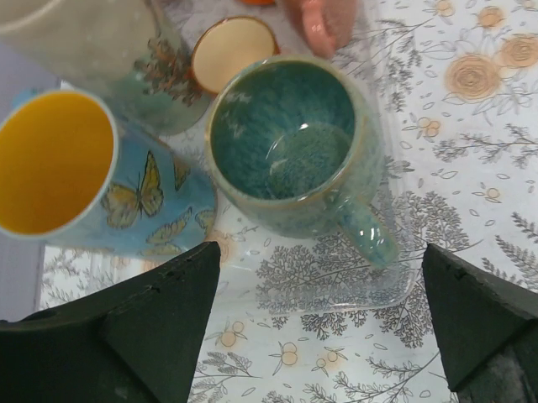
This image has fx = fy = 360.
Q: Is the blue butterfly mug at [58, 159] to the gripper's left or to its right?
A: Left
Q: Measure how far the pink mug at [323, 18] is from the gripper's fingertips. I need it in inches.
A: 6.6 inches
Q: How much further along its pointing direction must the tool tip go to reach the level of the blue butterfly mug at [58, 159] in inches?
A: 3.1 inches
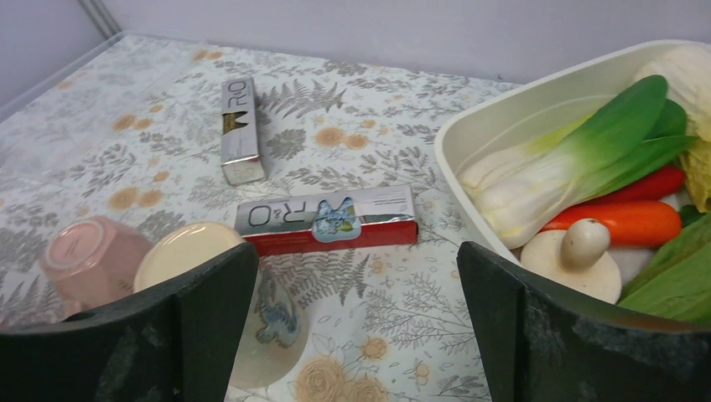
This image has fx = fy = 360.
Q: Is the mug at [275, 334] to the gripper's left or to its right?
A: Left
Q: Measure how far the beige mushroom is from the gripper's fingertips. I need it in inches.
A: 8.7 inches
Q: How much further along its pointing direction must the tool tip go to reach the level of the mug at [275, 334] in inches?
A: 0.8 inches
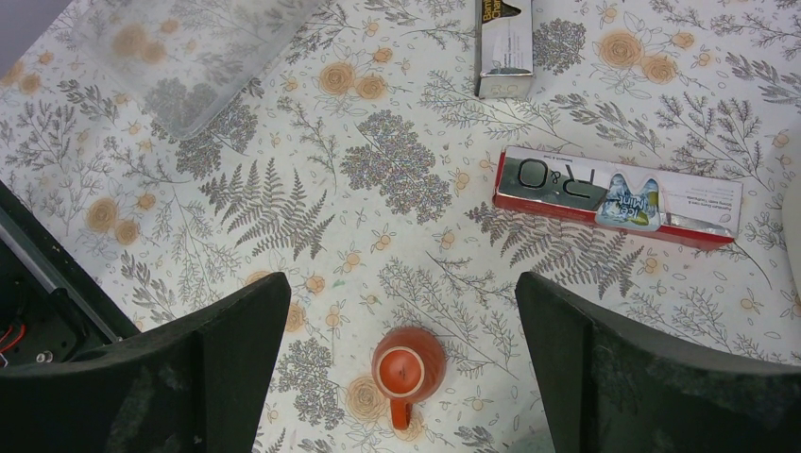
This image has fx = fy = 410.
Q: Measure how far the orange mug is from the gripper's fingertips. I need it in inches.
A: 7.3 inches
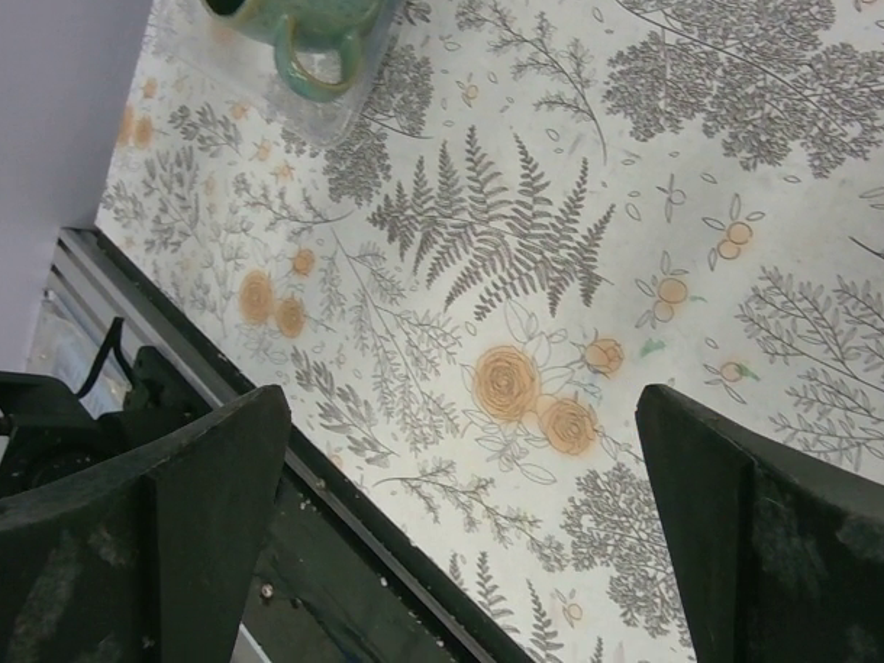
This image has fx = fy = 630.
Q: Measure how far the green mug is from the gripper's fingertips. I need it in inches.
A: 11.0 inches
